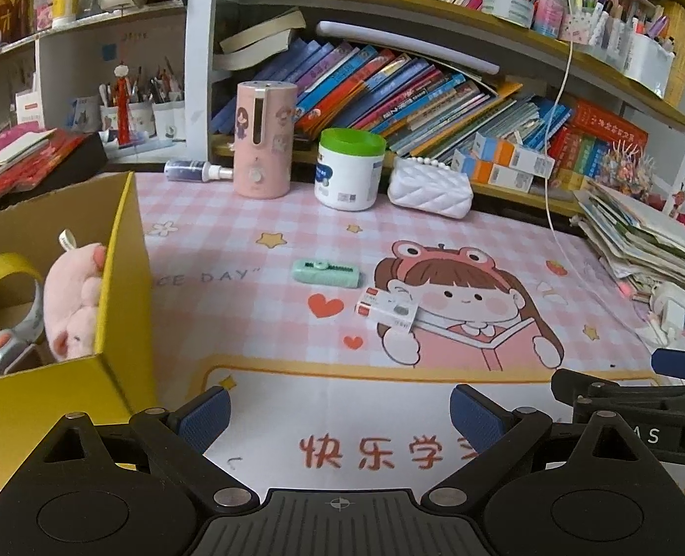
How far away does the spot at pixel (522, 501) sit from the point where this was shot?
around 5.2 centimeters

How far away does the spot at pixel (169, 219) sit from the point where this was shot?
around 44.8 centimeters

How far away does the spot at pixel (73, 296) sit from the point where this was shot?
around 22.4 centimeters

